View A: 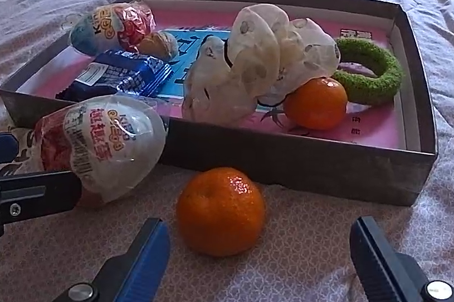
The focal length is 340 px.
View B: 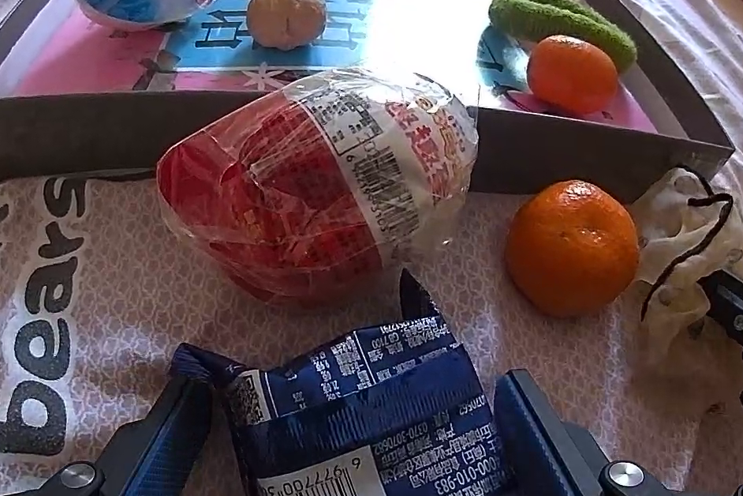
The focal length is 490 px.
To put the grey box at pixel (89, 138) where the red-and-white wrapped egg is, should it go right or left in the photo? Right.
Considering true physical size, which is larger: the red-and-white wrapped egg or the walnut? The red-and-white wrapped egg.
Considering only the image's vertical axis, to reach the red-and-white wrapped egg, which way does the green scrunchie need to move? Down.
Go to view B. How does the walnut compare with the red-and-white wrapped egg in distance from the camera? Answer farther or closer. Farther.
